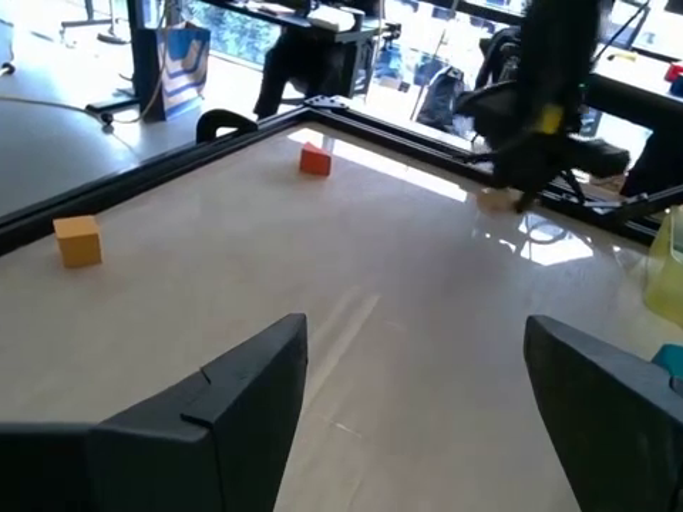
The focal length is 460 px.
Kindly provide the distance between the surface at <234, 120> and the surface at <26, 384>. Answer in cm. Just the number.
45.4
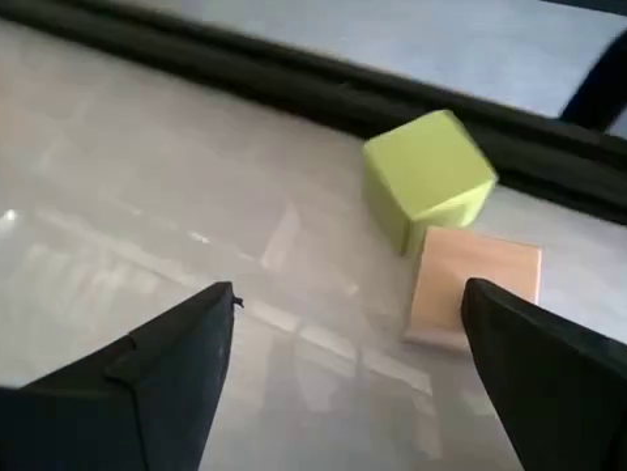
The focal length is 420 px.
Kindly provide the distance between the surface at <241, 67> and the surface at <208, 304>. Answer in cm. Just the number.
12.0
